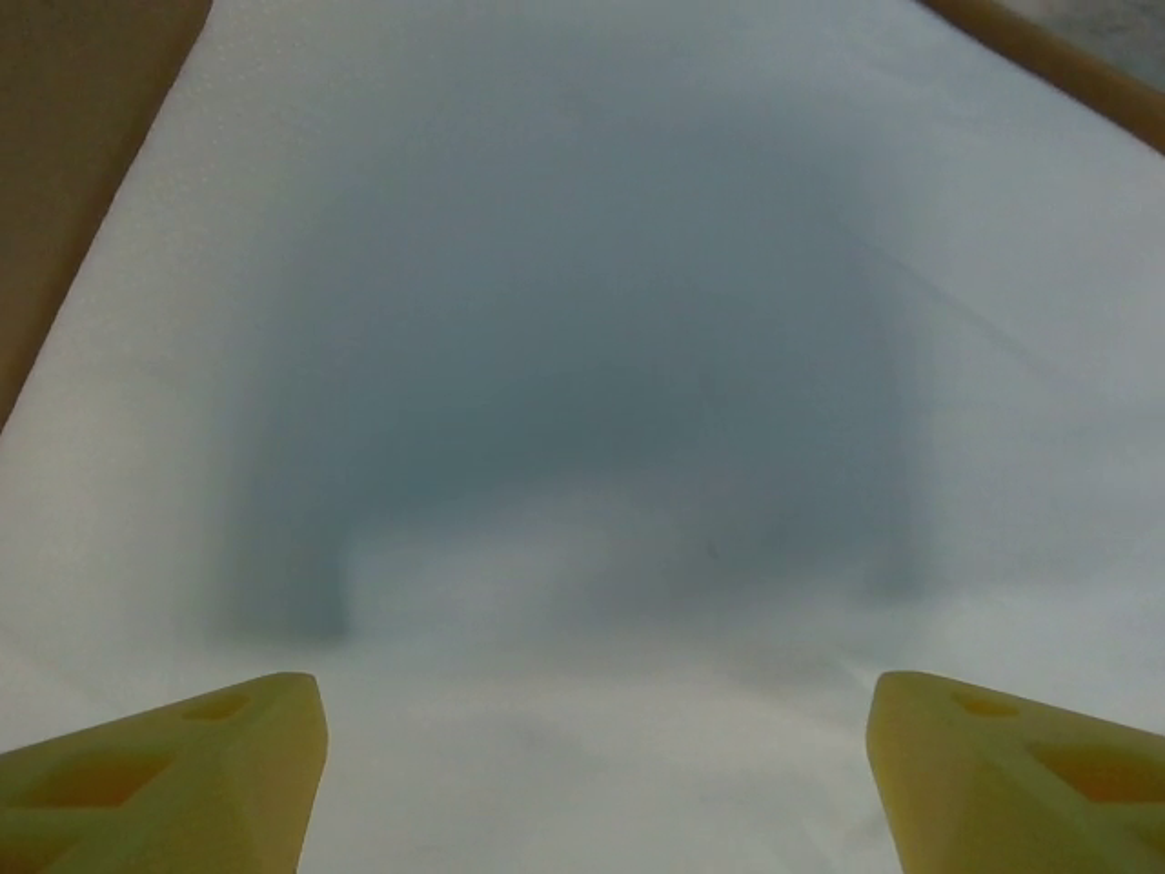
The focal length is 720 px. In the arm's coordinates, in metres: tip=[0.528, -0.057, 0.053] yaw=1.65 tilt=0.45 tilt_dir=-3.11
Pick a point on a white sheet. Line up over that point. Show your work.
White sheet: at (583, 365)
Going straight down, the gripper lands at: (592, 668)
Gap right in the picture ~ -0.001 m
Gap up in the picture ~ 0.046 m
Picture right, in the arm's axes = (cos(yaw), sin(yaw)) = (cos(1.65), sin(1.65)) = (-0.079, 0.997)
Picture up, in the arm's axes = (-sin(yaw), cos(yaw)) = (-0.997, -0.079)
Move = gap right * picture right + gap up * picture up = -0.001 * (-0.079, 0.997) + 0.046 * (-0.997, -0.079) = (-0.046, -0.005) m
Target = tip + move = (0.528, -0.057) + (-0.046, -0.005) = (0.482, -0.062) m
Length of the move = sqrt((-0.046)**2 + (-0.005)**2) = 0.046 m
Lined up before the move (within 0.02 m)? 0.046 >= 0.02, so no
